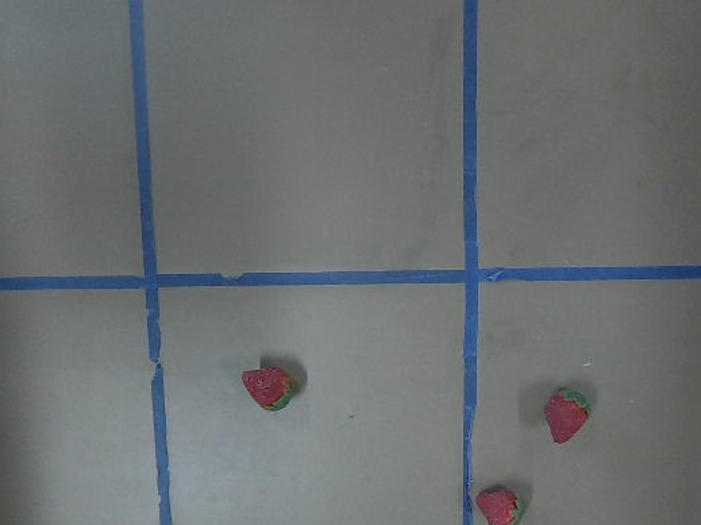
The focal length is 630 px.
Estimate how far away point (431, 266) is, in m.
0.48
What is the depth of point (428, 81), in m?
0.46
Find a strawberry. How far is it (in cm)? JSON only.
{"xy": [566, 410], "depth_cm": 46.2}
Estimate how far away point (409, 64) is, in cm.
45.6
